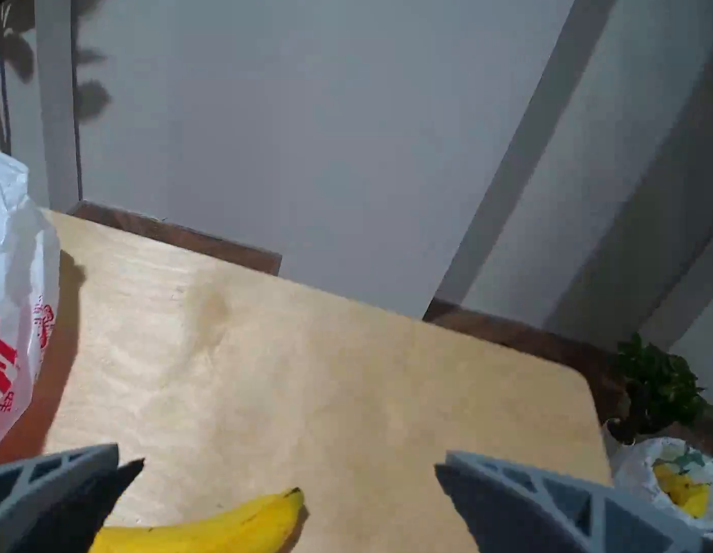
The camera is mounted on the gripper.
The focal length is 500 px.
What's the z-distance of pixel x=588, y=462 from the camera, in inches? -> 15.3 inches
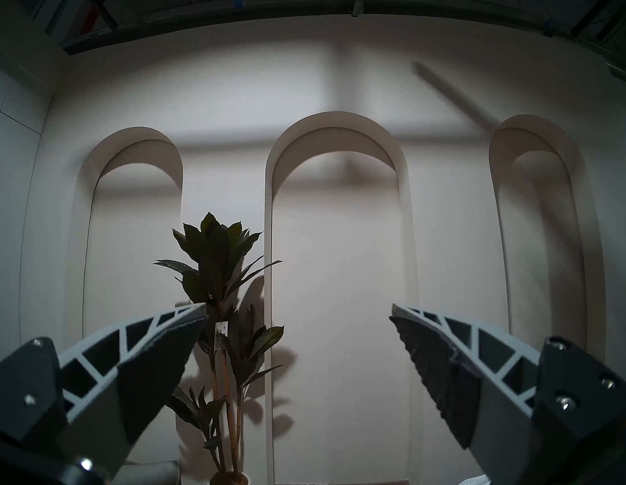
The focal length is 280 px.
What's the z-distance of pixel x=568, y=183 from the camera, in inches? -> 65.5 inches
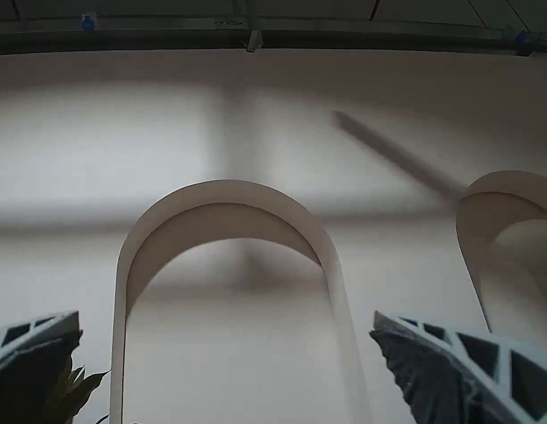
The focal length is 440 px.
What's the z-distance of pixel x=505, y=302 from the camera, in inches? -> 71.7 inches
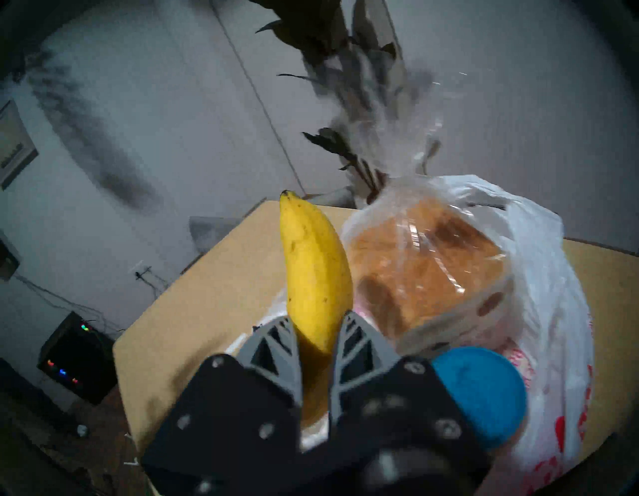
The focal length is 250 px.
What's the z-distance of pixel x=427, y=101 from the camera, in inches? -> 48.4 inches
